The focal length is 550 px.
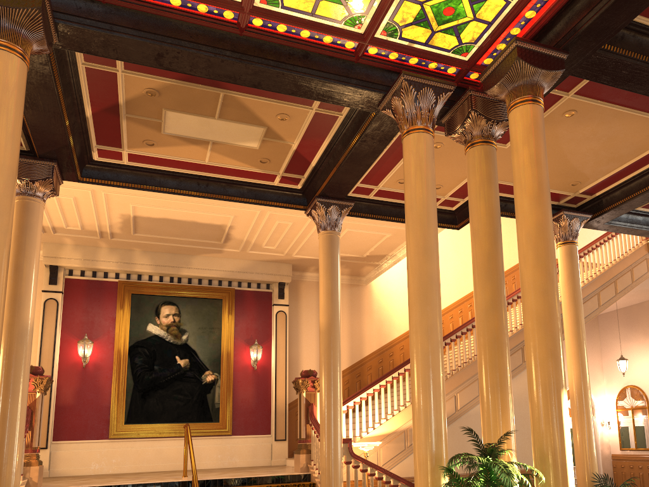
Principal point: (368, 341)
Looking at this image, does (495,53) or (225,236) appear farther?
(225,236)

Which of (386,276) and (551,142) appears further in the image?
(386,276)

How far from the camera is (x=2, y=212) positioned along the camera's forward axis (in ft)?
14.4

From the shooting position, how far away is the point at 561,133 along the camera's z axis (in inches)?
306

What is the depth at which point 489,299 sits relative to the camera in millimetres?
5996

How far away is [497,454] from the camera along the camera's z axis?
4.90 meters

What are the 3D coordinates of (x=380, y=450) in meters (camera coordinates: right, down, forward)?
(0.26, 1.99, 10.08)

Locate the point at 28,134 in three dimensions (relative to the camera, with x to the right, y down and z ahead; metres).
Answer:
(-4.48, -2.71, 7.22)

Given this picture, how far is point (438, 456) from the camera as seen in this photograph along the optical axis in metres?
5.41

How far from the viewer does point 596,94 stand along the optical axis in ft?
22.6

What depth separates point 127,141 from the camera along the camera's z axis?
7569 mm

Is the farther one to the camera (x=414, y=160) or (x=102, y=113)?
(x=102, y=113)

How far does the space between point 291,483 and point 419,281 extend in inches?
186

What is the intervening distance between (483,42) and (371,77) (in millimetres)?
1240

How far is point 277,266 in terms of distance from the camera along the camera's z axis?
13252 millimetres

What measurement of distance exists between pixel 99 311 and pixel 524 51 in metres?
10.1

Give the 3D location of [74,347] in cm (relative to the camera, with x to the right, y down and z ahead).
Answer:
(-622, 12, 1167)

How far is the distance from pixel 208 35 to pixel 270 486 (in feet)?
20.3

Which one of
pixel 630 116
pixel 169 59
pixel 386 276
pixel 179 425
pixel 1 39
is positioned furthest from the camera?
pixel 386 276

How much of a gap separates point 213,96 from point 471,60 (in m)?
3.08

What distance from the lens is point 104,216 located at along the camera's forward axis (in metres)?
10.3

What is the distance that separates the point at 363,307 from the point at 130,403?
609 cm

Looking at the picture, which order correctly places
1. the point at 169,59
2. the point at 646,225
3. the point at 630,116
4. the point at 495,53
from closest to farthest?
the point at 169,59 < the point at 495,53 < the point at 630,116 < the point at 646,225
